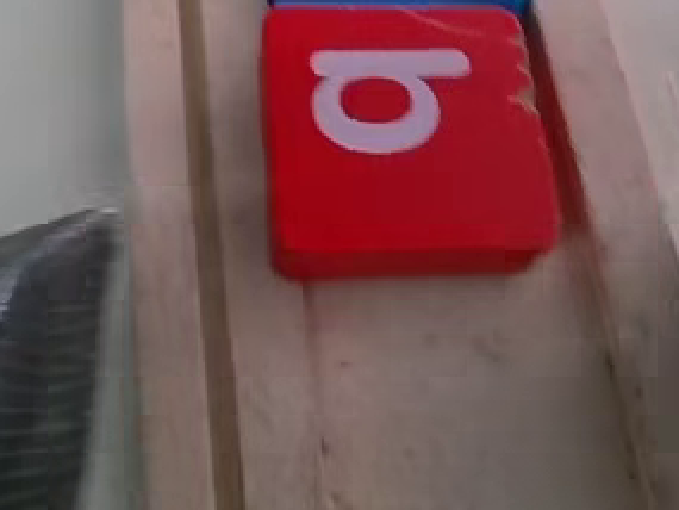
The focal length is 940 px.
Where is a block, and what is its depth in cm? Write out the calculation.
Pixel: (403, 127)
Endpoints: (264, 144), (545, 133)
Apparent size = sqrt((545 - 264)**2 + (144 - 133)**2) = 281 px
True size ~ 2.9 cm
Depth = focal length * true size / apparent size = 940 * 2.9 / 281 = 9.7 cm
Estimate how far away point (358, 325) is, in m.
0.10
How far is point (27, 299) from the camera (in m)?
0.07
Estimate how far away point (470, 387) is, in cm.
9.6
